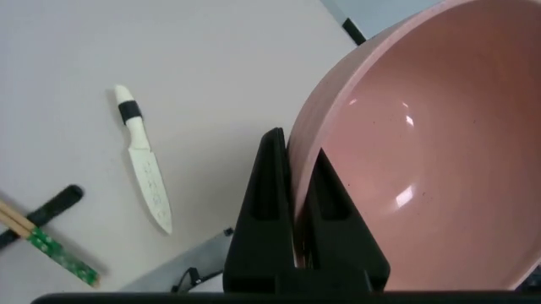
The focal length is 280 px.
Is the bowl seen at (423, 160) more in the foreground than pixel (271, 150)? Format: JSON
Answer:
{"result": false}
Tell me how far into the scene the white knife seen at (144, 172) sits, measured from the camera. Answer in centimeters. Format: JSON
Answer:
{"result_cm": 32.5}
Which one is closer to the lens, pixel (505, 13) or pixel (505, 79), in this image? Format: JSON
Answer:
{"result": "pixel (505, 13)"}
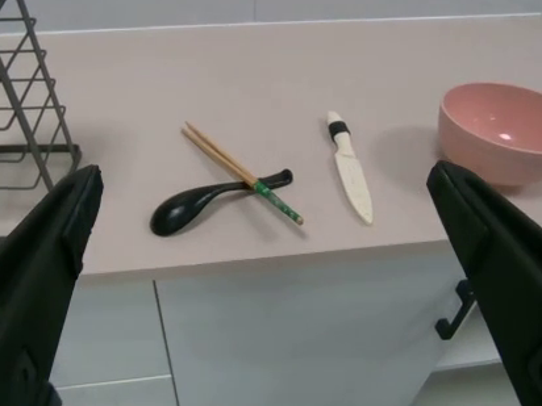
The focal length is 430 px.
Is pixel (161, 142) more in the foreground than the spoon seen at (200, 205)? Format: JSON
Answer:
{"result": false}
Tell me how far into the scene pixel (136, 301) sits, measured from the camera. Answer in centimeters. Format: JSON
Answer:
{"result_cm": 41.7}
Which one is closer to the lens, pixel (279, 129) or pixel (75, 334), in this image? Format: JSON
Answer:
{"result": "pixel (75, 334)"}
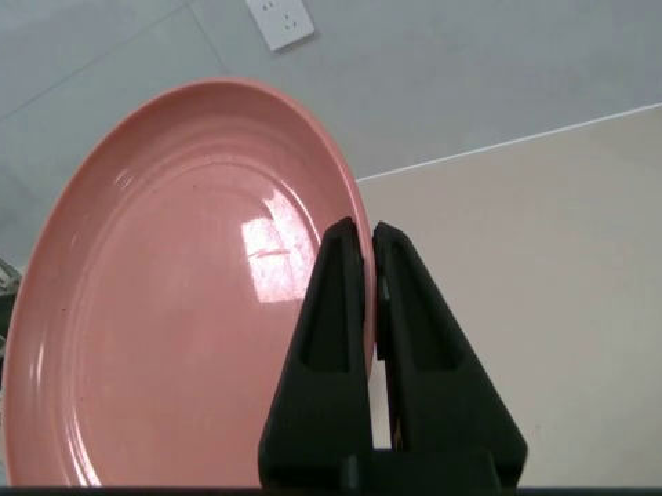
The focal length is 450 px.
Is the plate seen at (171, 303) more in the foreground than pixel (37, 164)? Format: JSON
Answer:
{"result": true}
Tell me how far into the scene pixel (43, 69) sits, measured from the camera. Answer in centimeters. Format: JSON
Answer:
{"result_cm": 84.0}
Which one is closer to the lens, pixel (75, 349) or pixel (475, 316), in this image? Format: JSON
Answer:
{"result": "pixel (75, 349)"}
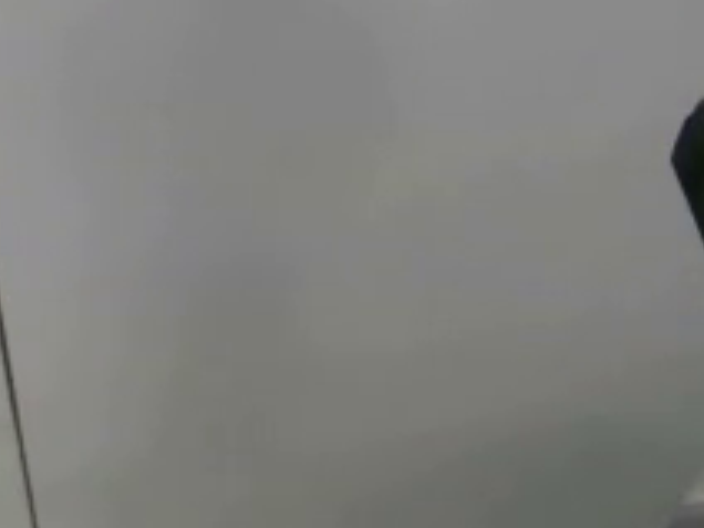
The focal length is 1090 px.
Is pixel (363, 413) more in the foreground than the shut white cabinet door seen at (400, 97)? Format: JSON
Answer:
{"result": false}
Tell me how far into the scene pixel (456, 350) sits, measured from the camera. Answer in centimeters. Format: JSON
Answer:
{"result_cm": 52.9}
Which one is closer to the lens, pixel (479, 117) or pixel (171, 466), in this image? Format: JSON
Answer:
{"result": "pixel (479, 117)"}
